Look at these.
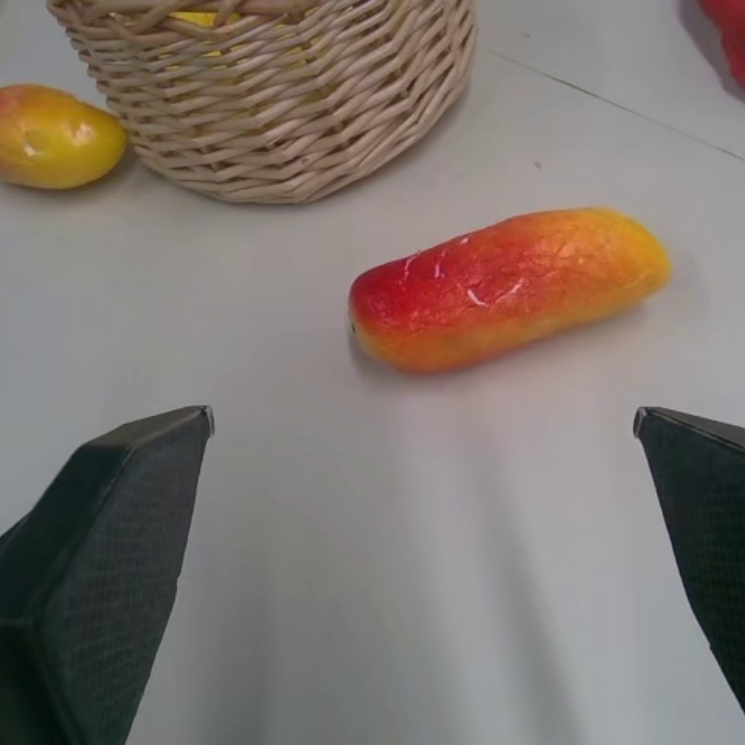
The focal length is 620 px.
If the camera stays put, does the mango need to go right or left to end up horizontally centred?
Left.
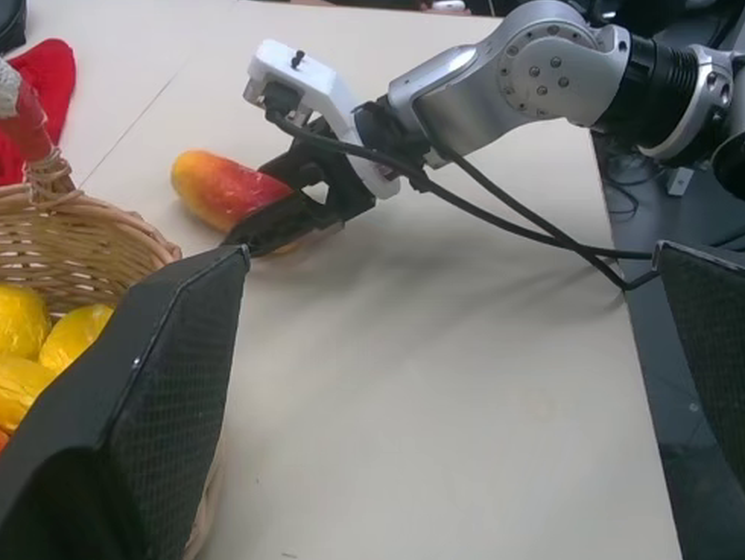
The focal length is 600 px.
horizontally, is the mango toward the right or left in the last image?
Left.
